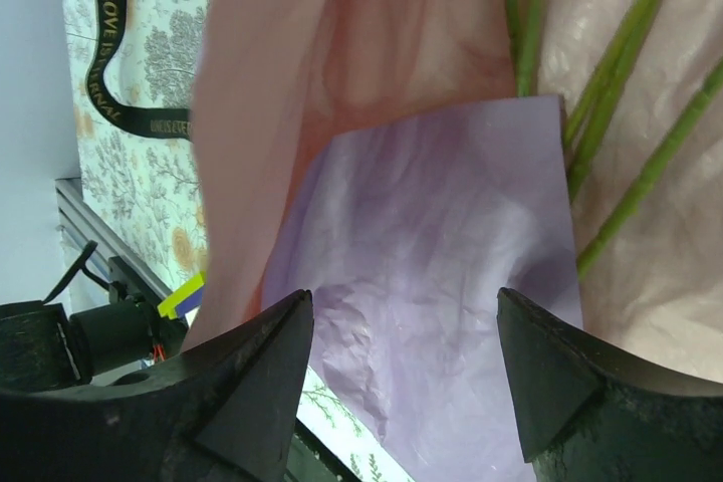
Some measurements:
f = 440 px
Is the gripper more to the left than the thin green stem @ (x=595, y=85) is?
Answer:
yes
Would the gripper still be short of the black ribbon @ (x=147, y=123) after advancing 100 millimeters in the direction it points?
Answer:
yes
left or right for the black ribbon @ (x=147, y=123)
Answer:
left
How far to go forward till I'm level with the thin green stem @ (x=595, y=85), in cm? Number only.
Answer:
4.4
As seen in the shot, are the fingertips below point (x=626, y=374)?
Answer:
no
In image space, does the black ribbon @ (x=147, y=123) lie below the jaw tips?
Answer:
no
